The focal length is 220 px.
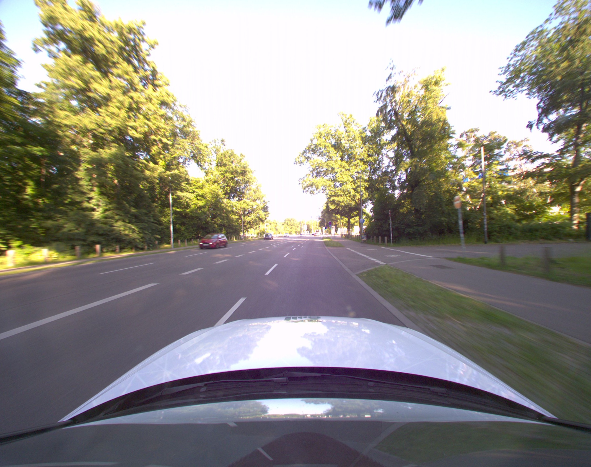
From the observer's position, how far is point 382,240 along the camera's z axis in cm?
2444

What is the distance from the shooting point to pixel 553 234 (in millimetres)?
17430

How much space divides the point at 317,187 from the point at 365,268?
29.1 metres

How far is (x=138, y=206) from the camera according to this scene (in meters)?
23.2

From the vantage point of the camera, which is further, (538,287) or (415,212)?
(415,212)

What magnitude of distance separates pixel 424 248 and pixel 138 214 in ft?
81.1

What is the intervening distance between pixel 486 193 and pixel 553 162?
5611mm

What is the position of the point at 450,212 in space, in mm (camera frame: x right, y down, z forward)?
(12861, -1617, 18813)

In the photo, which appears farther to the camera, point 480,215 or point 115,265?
point 480,215

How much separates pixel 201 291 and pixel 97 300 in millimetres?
2164

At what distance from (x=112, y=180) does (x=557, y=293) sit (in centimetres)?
2685

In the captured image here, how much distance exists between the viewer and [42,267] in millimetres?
11165

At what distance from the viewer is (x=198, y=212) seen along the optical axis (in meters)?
36.3

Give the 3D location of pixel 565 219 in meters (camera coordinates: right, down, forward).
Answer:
(24.00, -1.16, 19.98)

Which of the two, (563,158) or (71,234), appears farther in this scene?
(563,158)

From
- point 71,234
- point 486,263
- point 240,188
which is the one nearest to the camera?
point 486,263

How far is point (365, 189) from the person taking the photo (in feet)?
136

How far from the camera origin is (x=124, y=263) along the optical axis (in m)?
11.3

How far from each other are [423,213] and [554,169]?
11.9 m

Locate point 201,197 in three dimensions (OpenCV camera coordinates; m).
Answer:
(-16.11, -5.64, 36.35)

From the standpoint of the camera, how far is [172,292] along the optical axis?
5779 mm

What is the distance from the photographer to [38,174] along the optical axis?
1792cm

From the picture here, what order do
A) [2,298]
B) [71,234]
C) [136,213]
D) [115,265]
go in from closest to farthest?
[2,298]
[115,265]
[71,234]
[136,213]
